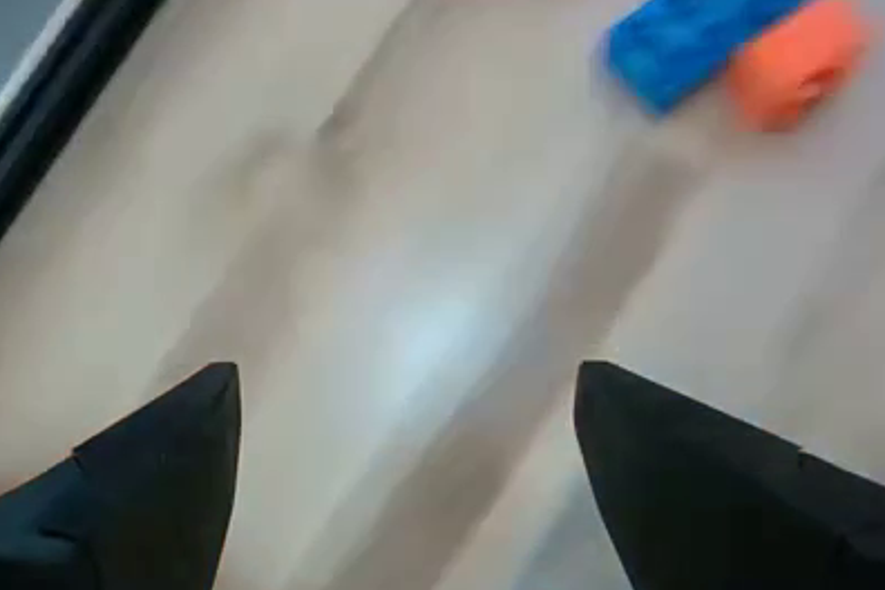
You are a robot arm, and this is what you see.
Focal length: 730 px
For alignment with the gripper, which side of the frame should the smooth-faced orange block located at (796, 61) be shifted toward?
(A) left (B) right
(A) left
Do the gripper's fingertips sit within 30cm of the blue block located at (673, 43), measured in a straight line?
(A) Yes (B) No
(A) Yes
